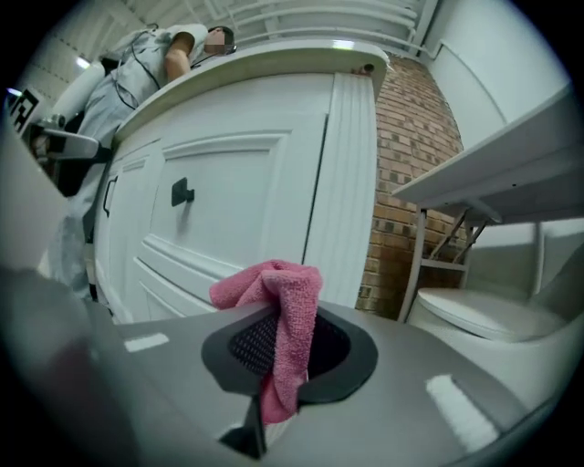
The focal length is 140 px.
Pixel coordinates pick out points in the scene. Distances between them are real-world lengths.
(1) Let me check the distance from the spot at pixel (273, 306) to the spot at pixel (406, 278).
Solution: 706 millimeters
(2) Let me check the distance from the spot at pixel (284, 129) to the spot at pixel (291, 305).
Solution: 156 millimeters
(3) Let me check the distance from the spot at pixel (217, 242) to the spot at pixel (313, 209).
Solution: 104 millimeters
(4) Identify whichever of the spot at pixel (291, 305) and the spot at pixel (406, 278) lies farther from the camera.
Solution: the spot at pixel (406, 278)
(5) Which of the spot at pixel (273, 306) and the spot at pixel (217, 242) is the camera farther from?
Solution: the spot at pixel (217, 242)
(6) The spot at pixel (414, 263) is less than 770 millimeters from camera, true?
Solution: yes
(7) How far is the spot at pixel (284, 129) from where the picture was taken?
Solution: 123 millimeters
